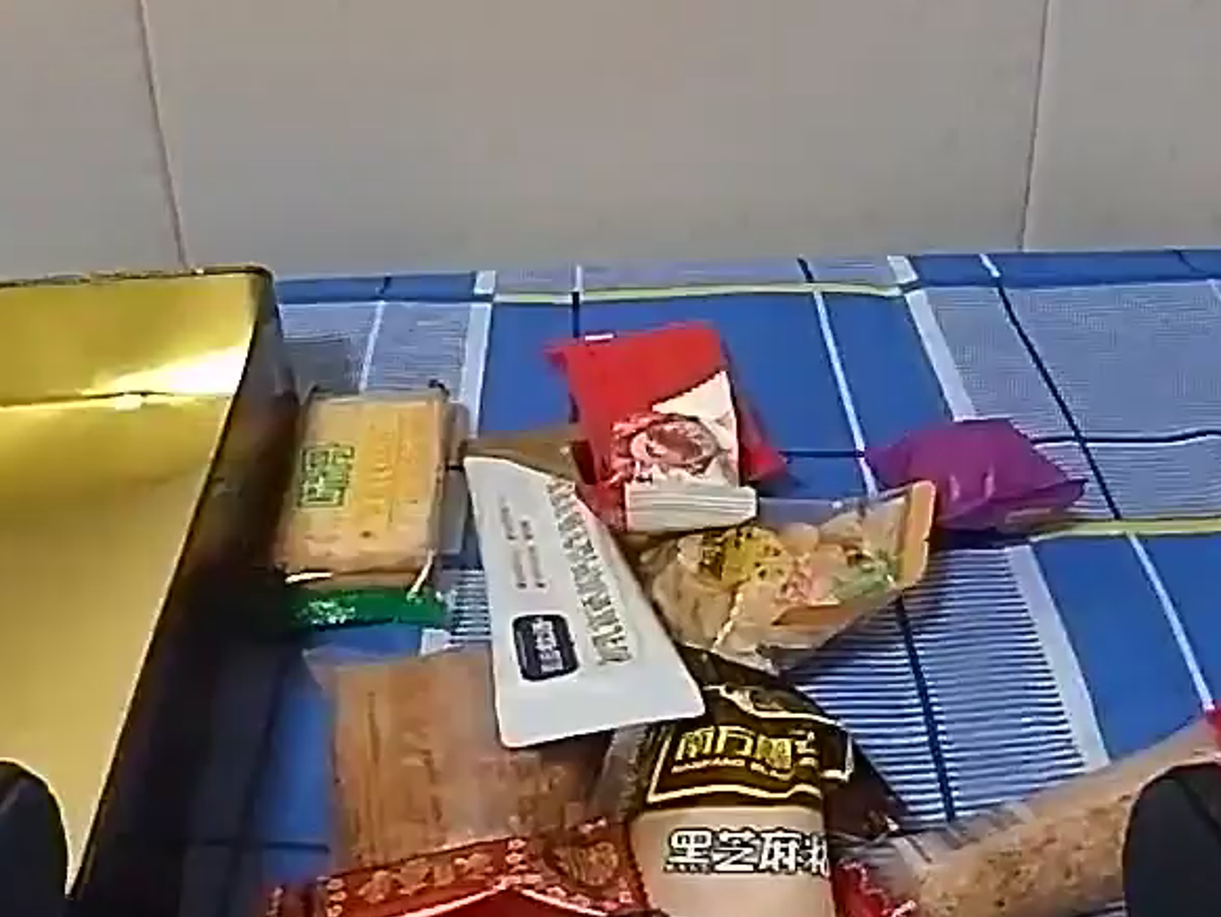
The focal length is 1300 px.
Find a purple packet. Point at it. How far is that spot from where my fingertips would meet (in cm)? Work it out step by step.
Where the fingertips would meet: pixel (603, 737), depth ≈ 12.9 cm
Purple packet: pixel (987, 477), depth ≈ 36.4 cm
Ahead = object depth - fingertip depth = 36.4 - 12.9 = 23.5 cm
Right of the fingertips ≈ 11.4 cm
Down from the fingertips ≈ -0.8 cm
Straight-line distance = sqrt(ahead^2 + right^2 + down^2) = sqrt(23.5^2 + 11.4^2 + (-0.8)^2) = 26.1 cm
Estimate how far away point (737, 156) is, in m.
0.56
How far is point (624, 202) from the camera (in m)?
0.58
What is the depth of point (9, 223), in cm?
57.1
